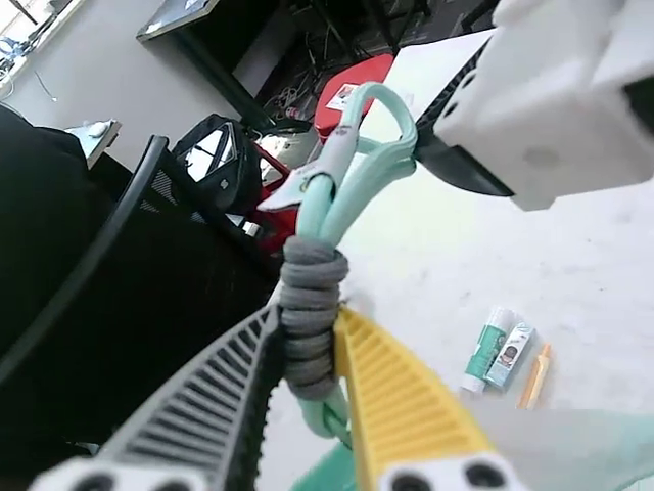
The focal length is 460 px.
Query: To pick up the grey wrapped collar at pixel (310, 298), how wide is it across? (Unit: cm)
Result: 1.4 centimeters.
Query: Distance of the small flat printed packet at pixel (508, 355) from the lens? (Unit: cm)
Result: 39.0 centimeters.
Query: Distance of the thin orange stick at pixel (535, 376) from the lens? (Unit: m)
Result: 0.384 meters.
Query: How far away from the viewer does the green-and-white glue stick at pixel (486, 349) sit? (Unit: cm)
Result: 40.1 centimeters.
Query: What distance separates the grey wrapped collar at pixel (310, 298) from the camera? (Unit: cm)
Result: 12.2 centimeters.
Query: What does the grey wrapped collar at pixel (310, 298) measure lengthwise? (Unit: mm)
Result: 43 millimeters.
